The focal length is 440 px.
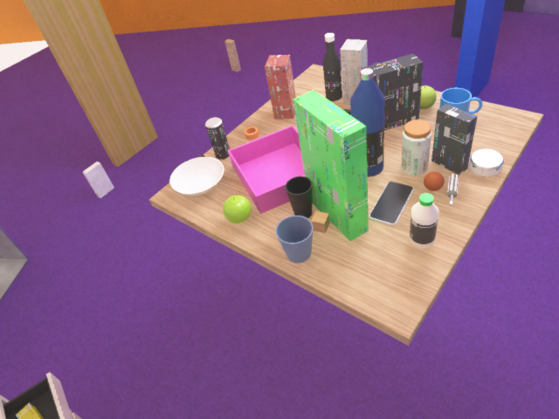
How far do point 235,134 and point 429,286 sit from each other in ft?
2.783

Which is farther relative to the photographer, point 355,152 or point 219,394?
point 219,394

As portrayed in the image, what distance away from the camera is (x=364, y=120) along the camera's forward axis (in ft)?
3.761

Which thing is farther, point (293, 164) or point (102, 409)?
point (102, 409)

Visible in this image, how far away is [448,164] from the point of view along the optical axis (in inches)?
48.82

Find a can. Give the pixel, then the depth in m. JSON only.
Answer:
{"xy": [217, 138], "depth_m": 1.384}

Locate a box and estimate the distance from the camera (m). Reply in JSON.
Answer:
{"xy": [453, 138], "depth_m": 1.172}

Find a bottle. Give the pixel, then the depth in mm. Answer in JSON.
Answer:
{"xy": [332, 70], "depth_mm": 1502}

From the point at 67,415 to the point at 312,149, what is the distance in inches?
44.87

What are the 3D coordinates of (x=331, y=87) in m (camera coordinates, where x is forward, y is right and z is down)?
(1.551, 0.182, -0.427)

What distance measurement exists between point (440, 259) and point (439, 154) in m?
0.346

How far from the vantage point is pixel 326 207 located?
3.810 feet

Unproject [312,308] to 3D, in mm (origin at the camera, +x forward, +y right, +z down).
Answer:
(2003, 148, 449)

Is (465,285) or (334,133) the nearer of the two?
(334,133)

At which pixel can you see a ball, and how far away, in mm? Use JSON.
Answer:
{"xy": [433, 181], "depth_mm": 1168}

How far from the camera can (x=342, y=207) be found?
1065 millimetres

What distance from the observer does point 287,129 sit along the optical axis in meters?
1.401

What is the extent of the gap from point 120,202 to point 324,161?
2026 mm

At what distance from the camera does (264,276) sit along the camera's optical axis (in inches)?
85.48

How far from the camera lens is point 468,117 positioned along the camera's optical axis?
3.676 feet

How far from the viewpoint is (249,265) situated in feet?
7.321
